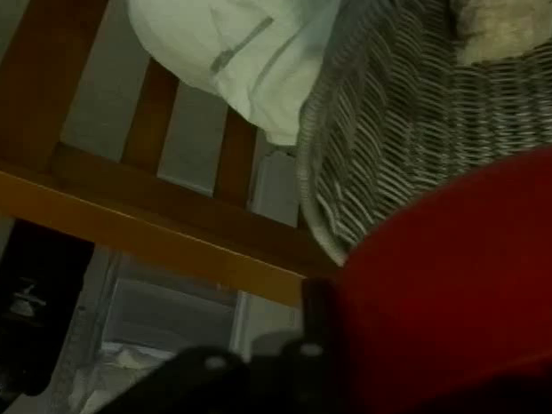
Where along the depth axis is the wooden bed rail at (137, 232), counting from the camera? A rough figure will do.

Approximately 58 cm.

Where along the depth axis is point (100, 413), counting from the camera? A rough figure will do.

Approximately 10 cm.

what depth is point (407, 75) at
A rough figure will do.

Approximately 44 cm.

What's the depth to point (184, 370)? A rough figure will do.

Approximately 12 cm.

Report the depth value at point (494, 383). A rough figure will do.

Approximately 12 cm.

